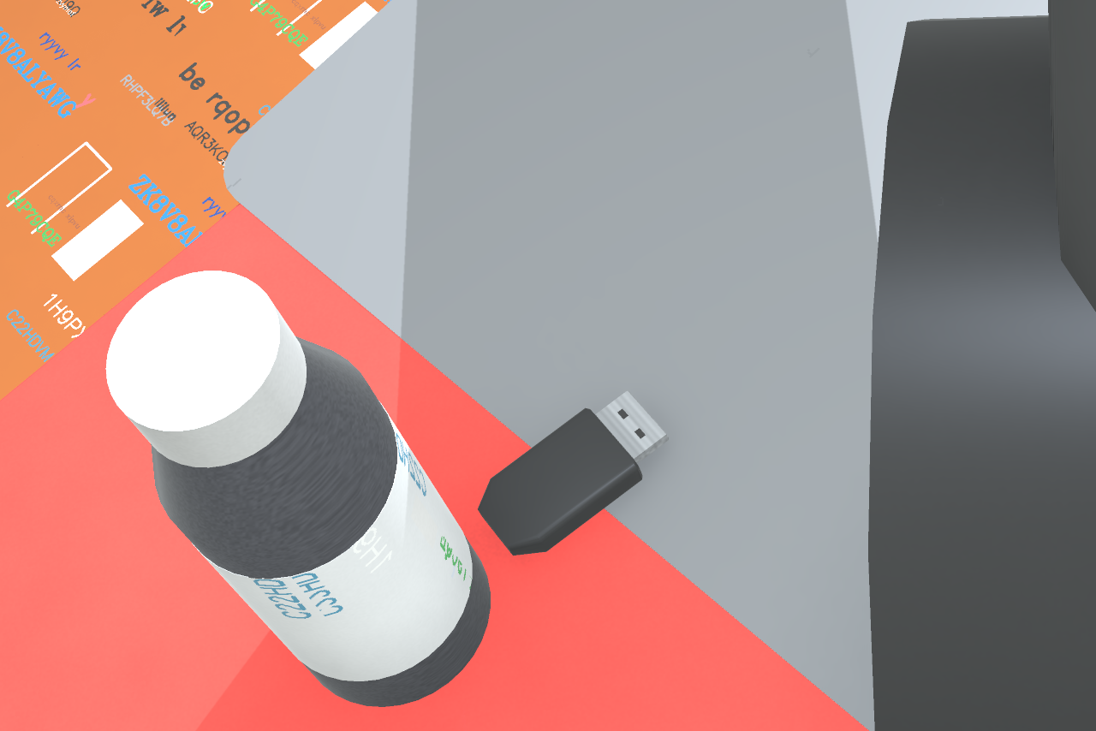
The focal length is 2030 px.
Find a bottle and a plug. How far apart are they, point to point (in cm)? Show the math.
Bottle: pixel (299, 490), depth ≈ 34.1 cm
Plug: pixel (570, 476), depth ≈ 42.0 cm
Gap in the image plane ≈ 4.7 cm
Depth gap = 42.0 − 34.1 = 7.9 cm
Straight-line distance = √(gap in the image plane² + depth gap²) = √(4.7² + 7.9²) = 9.2 cm
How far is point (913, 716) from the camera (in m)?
0.214
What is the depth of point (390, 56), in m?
0.497
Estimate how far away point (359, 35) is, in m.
0.503
